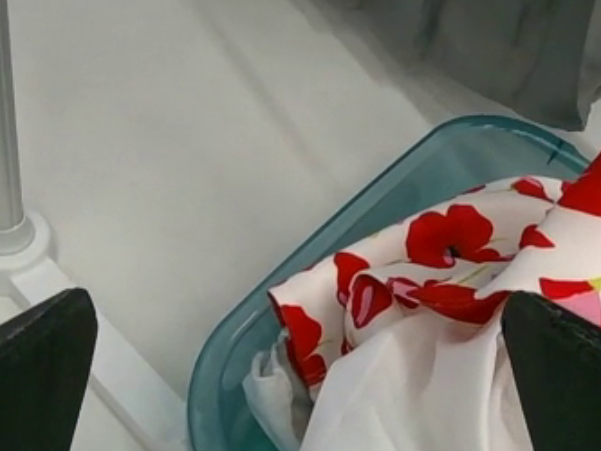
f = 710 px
Input: The spot at (540, 432) — depth? [centimeters]
Output: 13.0 cm
Input: Report the point-to-point distance between the spot at (540, 432) and the spot at (204, 394). [centimeters]
Output: 24.3 cm
Input: Which is closer to the camera if you compare the spot at (51, 432) and the spot at (183, 320)?
Output: The spot at (51, 432)
Input: What depth would a depth sensor at the camera report for the spot at (527, 410)? [centimeters]
Output: 13.8 cm
